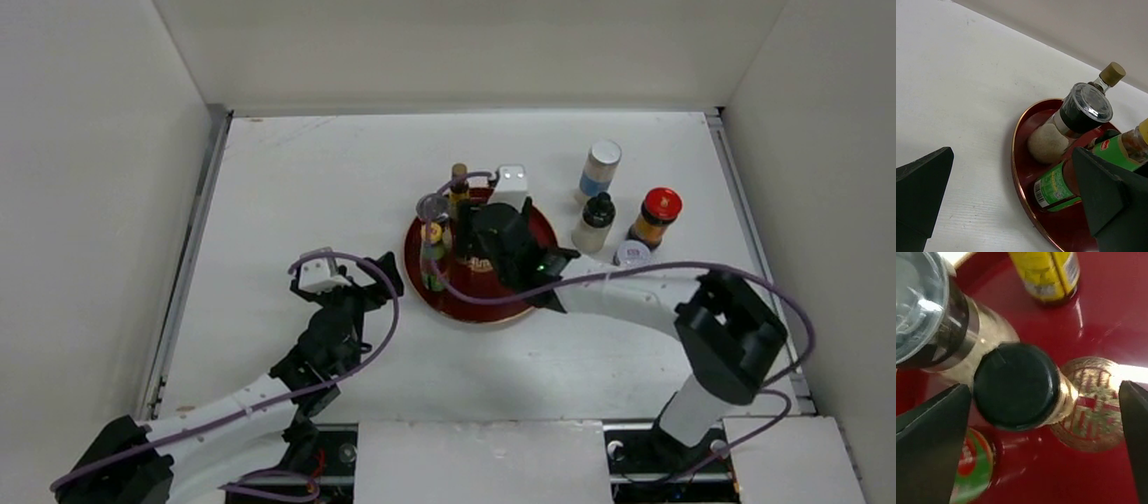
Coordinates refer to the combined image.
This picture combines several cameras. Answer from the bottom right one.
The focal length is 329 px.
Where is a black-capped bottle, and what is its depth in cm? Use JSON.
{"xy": [1017, 386], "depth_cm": 13.4}
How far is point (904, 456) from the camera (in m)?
0.085
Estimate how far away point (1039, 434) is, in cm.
24.4
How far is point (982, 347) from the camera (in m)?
0.192
